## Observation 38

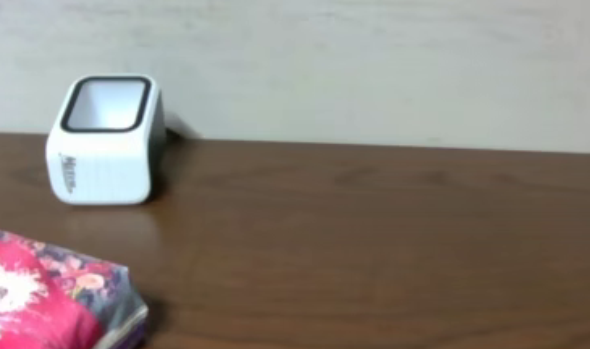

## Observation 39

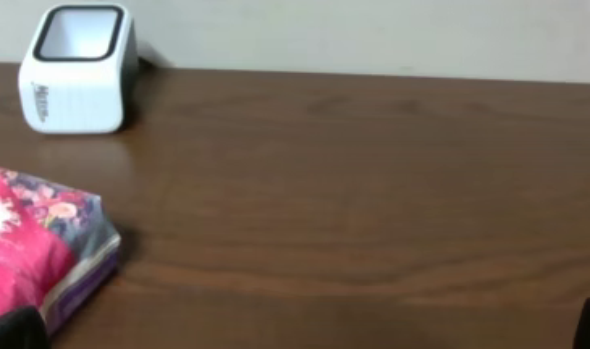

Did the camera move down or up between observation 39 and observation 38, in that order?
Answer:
up
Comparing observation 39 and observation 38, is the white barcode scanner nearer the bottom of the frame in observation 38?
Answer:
yes
